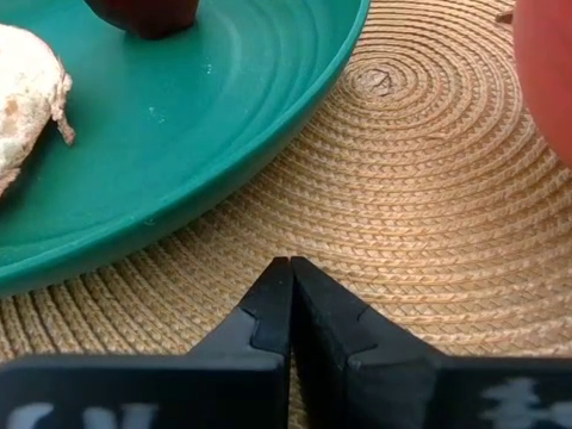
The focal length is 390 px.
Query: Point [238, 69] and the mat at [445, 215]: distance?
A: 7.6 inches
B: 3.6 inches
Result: B: 3.6 inches
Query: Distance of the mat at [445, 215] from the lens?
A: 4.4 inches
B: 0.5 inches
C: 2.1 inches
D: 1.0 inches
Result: A: 4.4 inches
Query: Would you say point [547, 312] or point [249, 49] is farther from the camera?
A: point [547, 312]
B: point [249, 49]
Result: B: point [249, 49]
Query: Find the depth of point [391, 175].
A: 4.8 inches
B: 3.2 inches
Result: A: 4.8 inches
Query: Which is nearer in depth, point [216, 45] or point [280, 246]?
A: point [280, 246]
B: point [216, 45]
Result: A: point [280, 246]
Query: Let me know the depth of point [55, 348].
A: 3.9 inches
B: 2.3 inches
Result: A: 3.9 inches
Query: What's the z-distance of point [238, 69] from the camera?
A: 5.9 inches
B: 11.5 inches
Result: A: 5.9 inches
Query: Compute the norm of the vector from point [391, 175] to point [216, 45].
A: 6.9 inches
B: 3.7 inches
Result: B: 3.7 inches
